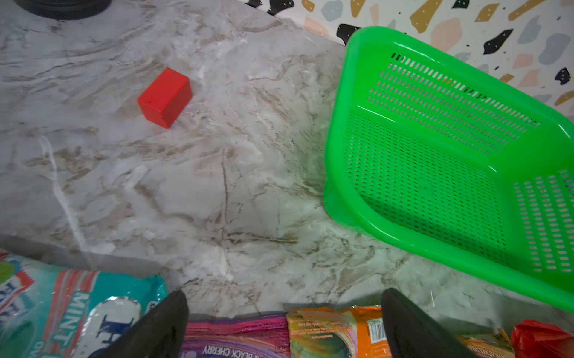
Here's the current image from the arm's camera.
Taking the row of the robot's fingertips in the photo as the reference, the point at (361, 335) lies below it.
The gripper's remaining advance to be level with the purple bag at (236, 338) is 3.7cm.
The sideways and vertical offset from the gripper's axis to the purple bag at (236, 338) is 4.1cm to the left and 10.0cm down.
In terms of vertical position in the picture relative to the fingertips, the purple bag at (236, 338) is further down.
